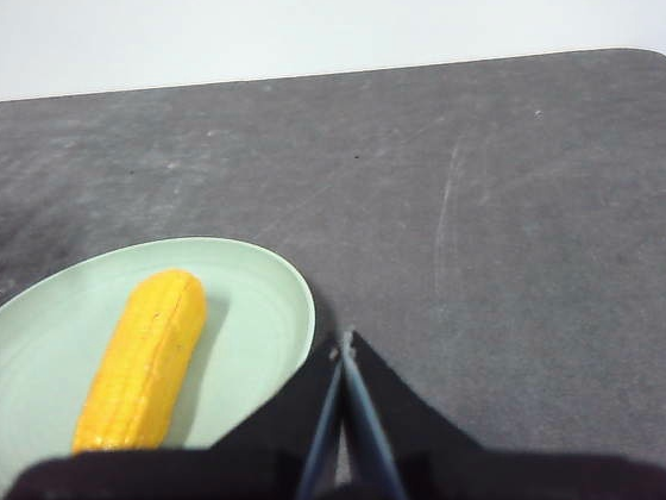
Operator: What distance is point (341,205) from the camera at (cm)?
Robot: ~44.1 cm.
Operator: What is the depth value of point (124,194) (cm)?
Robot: ~50.5 cm.
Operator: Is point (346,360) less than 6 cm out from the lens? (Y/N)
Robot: N.
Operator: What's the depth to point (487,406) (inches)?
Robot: ~10.3 in.
